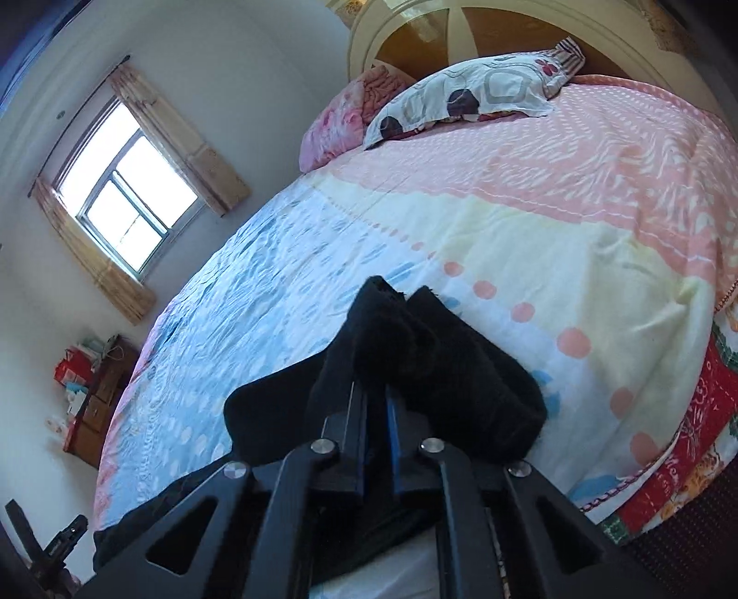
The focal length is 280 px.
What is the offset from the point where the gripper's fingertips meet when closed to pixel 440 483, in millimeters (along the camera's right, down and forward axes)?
(17, 5, -68)

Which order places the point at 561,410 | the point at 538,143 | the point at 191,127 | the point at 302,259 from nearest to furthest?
the point at 561,410 → the point at 538,143 → the point at 302,259 → the point at 191,127

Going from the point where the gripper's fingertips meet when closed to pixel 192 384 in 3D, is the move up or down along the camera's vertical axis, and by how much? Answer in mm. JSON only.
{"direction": "down", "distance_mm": 81}

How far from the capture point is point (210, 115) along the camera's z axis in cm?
156.4

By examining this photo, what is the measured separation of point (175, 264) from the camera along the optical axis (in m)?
2.019

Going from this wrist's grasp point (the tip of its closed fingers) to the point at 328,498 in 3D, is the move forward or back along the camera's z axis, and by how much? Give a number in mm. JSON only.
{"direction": "back", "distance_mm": 70}

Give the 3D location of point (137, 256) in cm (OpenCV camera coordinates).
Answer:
(-211.3, -55.2, 189.4)

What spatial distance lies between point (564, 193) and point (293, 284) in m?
0.360

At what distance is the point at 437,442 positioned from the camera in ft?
0.246

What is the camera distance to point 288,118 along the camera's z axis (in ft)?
5.959

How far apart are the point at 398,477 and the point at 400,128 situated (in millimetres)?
777

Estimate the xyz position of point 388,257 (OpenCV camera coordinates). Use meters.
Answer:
(0.017, -0.053, 0.252)

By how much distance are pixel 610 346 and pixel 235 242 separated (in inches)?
51.62

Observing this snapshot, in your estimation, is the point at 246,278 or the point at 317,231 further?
the point at 246,278

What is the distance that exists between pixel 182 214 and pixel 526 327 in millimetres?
2579

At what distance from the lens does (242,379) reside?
31.6 centimetres

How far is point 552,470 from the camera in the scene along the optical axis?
6.9 cm

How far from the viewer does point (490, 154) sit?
272 millimetres

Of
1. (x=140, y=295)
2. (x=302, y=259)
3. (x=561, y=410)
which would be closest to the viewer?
(x=561, y=410)

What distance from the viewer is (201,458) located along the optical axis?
0.272 m

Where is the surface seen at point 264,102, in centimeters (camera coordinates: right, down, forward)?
(-84.5, -171.7, 168.0)

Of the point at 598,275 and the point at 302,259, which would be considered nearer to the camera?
the point at 598,275

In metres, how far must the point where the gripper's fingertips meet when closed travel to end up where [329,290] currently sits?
0.187

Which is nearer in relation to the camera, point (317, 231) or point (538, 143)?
point (538, 143)

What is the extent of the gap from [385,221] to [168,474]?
48.0 cm

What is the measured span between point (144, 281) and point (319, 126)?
6.892 ft

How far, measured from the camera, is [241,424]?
0.184 m
